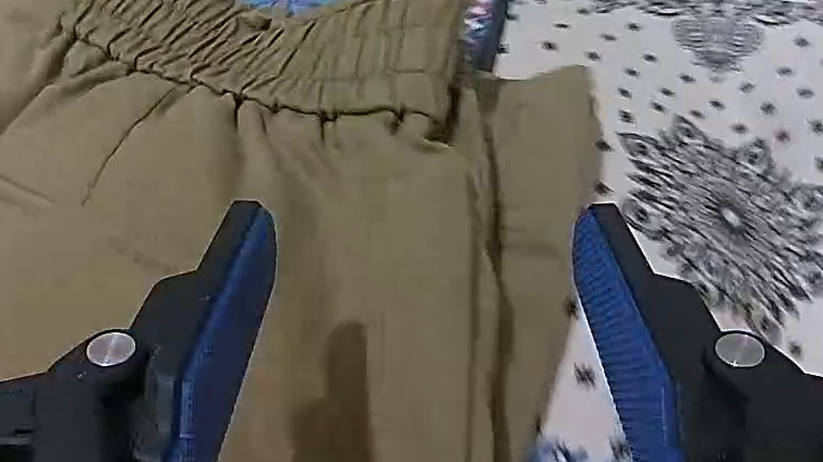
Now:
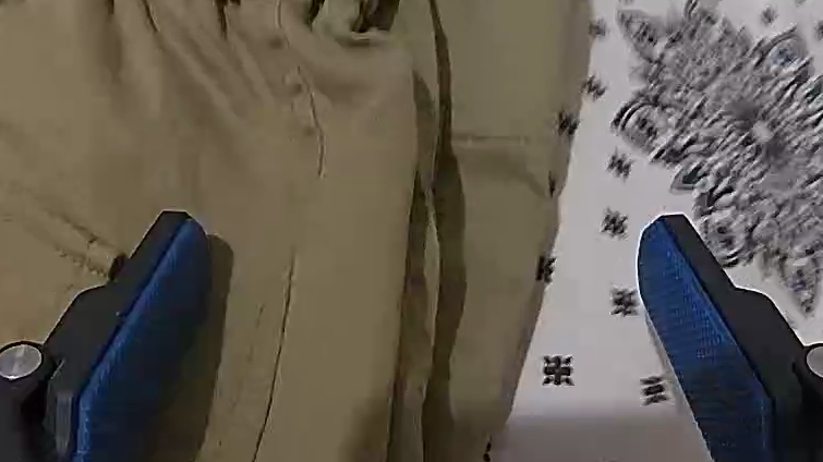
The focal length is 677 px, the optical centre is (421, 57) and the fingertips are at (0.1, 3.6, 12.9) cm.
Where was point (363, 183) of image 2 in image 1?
[433, 249]
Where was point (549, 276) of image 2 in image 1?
[575, 313]
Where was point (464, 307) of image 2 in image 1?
[514, 341]
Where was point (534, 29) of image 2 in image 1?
[560, 153]
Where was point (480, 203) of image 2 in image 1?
[522, 271]
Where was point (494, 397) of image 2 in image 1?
[539, 394]
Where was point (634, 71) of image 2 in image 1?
[633, 176]
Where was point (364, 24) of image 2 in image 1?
[434, 135]
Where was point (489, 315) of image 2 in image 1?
[533, 343]
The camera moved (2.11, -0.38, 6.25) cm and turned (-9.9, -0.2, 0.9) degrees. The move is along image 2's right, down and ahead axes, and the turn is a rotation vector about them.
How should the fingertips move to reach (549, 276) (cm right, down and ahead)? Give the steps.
In image 1: (575, 313)
Lens distortion: too large to triangulate
Estimated depth ≈ 13.5 cm
Right of the camera ≈ 2.7 cm
Down from the camera ≈ 4.6 cm
From the fingertips = (right, down, depth) - fingertips = (2.7, 4.6, 13.5) - (0.1, 3.6, 12.9) = (2.6, 1.0, 0.6) cm
Is that point where the fingertips would close? maybe
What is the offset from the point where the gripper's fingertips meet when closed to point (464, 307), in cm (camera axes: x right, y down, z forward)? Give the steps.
In image 1: (514, 341)
Lens distortion: too large to triangulate
Estimated depth ≈ 12.3 cm
Right of the camera ≈ 0.8 cm
Down from the camera ≈ 4.8 cm
From the fingertips = (right, down, depth) - fingertips = (0.8, 4.8, 12.3) - (0.1, 3.6, 12.9) = (0.7, 1.2, -0.6) cm
Is that point where the fingertips would close? yes
